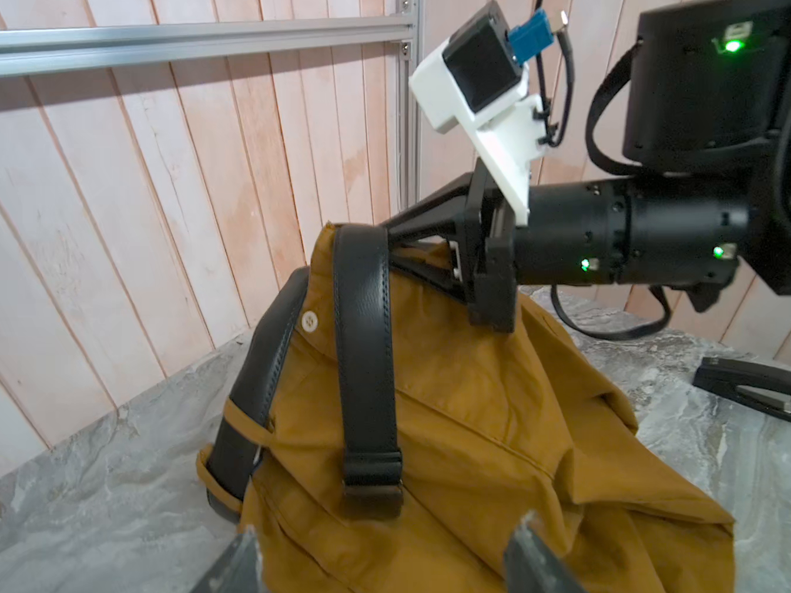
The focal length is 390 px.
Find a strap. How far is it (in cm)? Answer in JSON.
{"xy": [360, 260], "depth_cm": 23.8}
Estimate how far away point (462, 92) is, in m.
0.18
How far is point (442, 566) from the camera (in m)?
0.27
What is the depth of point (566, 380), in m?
0.32
